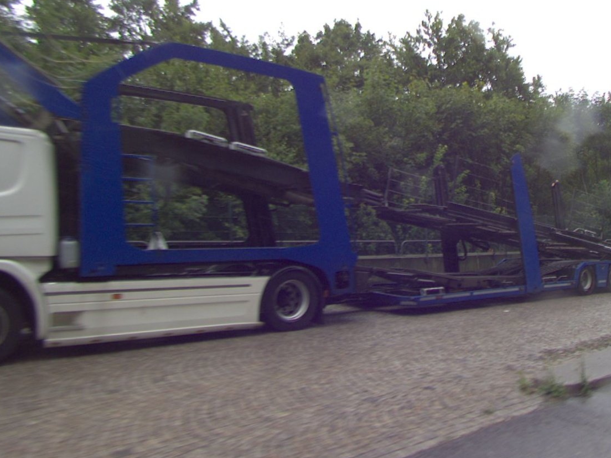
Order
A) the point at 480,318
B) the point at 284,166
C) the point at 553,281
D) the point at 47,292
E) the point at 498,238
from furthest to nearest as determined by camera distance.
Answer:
the point at 498,238, the point at 553,281, the point at 480,318, the point at 284,166, the point at 47,292

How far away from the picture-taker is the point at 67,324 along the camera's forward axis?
22.7 feet

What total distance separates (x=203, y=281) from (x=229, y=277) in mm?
376

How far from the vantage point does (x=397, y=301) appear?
999cm

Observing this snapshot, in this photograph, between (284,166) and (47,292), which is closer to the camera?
(47,292)

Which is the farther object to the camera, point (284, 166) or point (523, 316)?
point (523, 316)

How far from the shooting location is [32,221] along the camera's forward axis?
6769mm

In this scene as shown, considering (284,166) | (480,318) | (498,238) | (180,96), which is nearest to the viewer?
(284,166)

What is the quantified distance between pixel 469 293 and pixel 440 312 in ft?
2.76

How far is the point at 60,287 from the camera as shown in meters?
6.85

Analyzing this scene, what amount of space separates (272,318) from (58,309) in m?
2.78

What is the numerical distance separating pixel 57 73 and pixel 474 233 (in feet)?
33.4

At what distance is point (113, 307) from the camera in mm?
7131

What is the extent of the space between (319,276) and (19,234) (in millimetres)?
4113

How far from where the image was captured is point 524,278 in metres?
11.6

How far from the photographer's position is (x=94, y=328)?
7.01 m

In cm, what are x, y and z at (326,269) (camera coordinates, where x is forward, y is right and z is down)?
(871, 36, 61)

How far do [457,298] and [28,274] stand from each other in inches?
276

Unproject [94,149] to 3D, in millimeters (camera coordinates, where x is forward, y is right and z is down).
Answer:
(7046, -2477, -922)

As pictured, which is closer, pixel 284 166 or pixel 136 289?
pixel 136 289

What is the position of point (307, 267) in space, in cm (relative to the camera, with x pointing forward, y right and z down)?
(956, 7, 65)

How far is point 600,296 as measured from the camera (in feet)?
39.4

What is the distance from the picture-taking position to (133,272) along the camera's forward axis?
7252 mm
